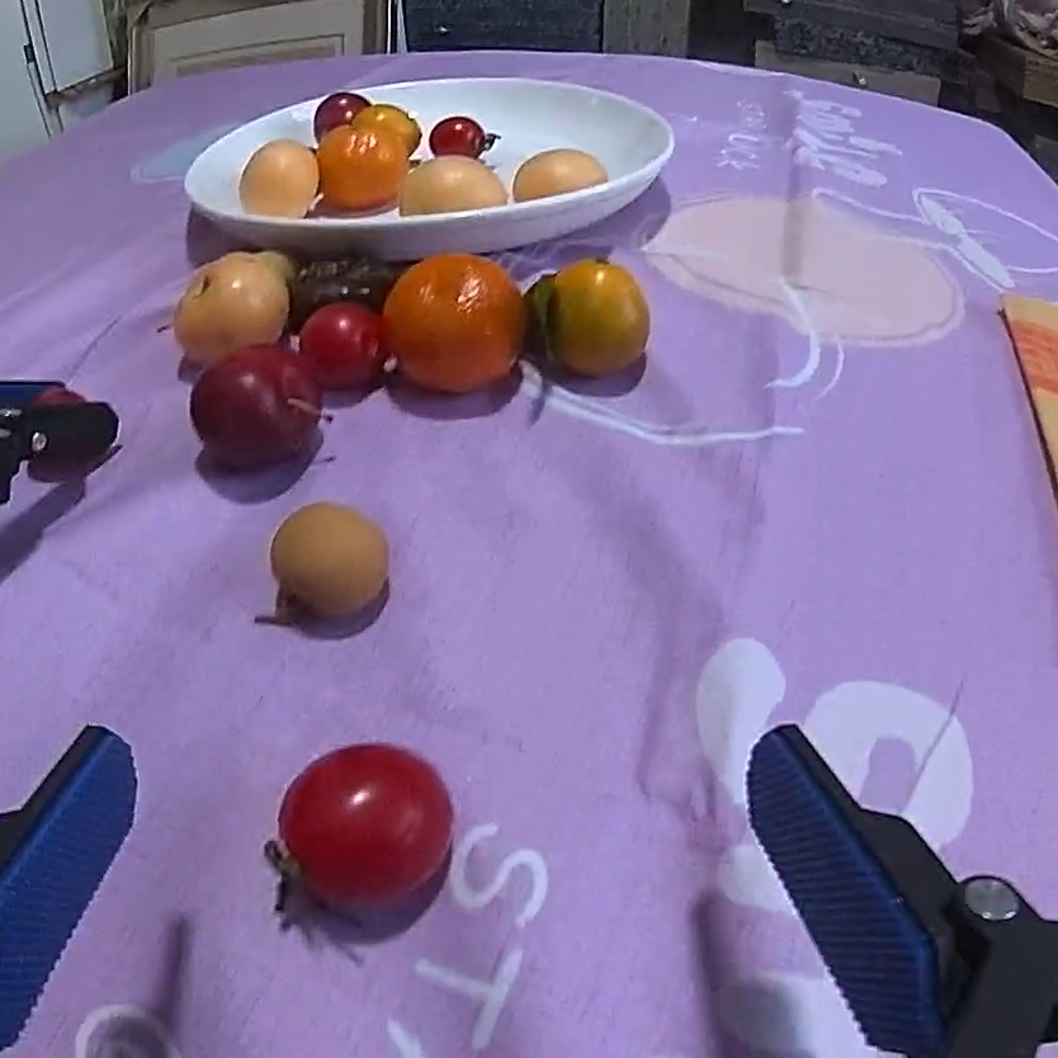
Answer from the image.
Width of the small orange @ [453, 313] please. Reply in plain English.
4.4 centimeters or so.

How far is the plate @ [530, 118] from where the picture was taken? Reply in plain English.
Around 44.2 centimeters.

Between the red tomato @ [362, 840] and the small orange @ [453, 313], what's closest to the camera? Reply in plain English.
The red tomato sits closer.

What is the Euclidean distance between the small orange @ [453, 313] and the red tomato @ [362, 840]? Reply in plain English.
approx 16.0 centimeters

